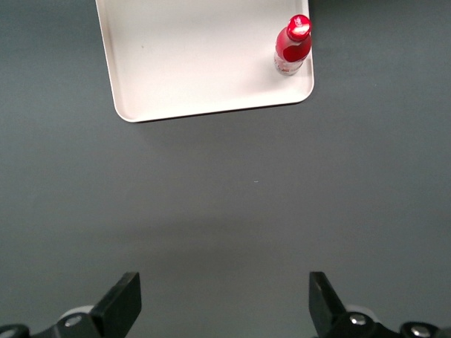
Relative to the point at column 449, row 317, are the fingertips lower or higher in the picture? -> Higher
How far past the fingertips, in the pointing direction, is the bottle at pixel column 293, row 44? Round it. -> 10 in
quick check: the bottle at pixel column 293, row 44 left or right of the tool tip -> Right
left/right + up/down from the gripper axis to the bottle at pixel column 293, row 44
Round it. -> 3 in to the right; 8 in up
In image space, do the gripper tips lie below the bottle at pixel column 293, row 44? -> Yes
